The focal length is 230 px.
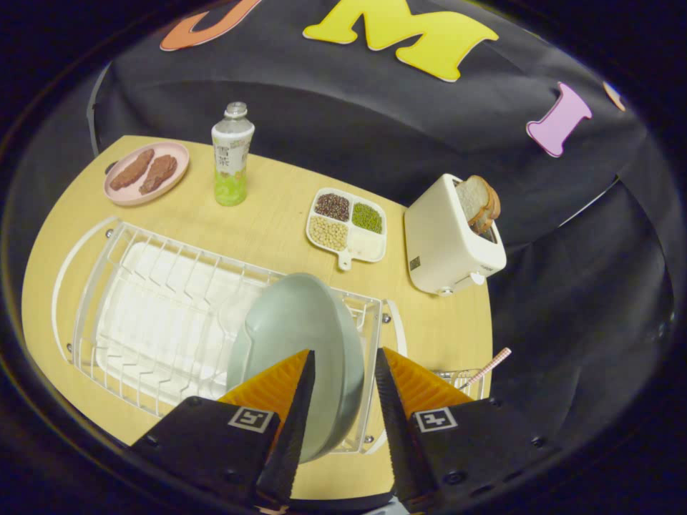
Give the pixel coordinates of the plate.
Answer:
[303,343]

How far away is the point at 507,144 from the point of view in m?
0.41

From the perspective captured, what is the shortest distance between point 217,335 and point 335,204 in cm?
37.8

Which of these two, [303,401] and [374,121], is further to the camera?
[374,121]

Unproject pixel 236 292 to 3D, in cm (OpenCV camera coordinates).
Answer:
(-15.6, 5.7, 30.7)

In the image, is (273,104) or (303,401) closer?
(303,401)

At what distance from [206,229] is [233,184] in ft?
0.33

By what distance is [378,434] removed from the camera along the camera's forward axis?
28.1 cm

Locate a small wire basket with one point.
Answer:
[460,375]

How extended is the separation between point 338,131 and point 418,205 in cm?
28.2

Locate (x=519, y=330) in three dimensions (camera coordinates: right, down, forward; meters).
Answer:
(0.667, 0.315, 0.640)

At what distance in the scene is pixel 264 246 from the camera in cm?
37.8

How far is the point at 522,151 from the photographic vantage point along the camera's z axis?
0.41 meters

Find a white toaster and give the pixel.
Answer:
(449, 239)

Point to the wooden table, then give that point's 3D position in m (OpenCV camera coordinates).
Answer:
[270,214], at (-0.141, -0.097, 0.426)

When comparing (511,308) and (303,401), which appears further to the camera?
(511,308)

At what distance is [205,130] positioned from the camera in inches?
17.17

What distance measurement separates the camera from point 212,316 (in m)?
0.28

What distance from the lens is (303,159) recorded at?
55.8cm

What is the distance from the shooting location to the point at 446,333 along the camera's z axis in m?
0.44

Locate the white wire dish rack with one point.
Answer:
(171, 315)

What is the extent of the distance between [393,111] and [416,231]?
0.33 metres

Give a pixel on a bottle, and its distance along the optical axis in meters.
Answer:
(231, 154), 0.273 meters
